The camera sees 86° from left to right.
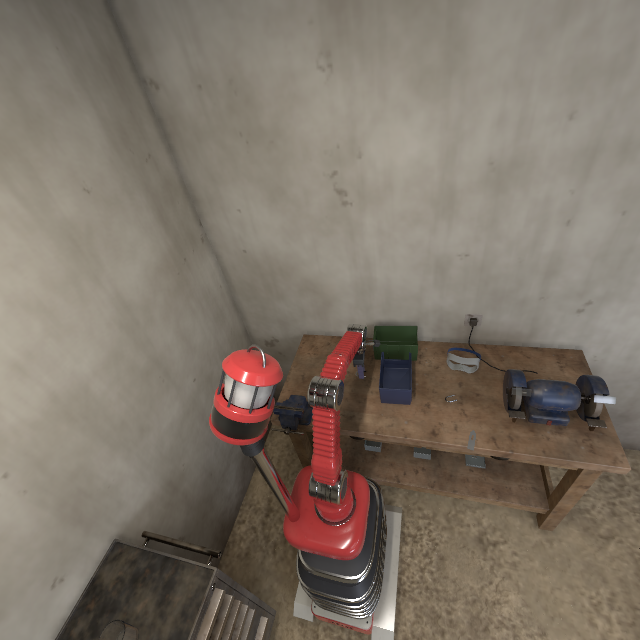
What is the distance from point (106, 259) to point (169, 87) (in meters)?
0.735

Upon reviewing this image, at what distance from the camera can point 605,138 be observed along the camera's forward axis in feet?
3.709

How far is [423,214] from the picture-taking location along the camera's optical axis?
57.11 inches

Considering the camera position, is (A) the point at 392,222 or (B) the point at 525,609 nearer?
(A) the point at 392,222

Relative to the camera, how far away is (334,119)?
1.286m

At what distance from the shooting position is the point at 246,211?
5.412 ft

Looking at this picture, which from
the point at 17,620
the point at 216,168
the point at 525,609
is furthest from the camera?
the point at 525,609

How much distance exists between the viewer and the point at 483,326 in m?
1.774

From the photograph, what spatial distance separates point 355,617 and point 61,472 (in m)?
1.415

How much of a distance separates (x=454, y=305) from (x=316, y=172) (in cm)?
93.7

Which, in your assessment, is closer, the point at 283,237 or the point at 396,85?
the point at 396,85

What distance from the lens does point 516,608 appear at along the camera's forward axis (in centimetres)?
169.4

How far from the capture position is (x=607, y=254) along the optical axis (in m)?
1.380

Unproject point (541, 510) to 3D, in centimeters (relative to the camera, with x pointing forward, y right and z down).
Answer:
(181.5, 118.4, 101.9)

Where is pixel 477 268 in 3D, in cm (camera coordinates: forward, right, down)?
(156.0, 72.4, -23.7)

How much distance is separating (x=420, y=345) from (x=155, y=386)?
53.91 inches

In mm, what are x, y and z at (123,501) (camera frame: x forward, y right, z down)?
(1360, -787, 727)

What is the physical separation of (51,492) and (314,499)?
0.887 metres

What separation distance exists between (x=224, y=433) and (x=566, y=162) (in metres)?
1.441

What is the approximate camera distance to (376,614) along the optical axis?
1.647 m

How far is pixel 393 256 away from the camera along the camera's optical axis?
1.623 meters

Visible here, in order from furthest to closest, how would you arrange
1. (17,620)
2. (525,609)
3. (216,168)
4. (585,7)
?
(525,609) > (216,168) > (17,620) > (585,7)

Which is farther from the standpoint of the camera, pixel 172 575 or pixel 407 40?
pixel 172 575
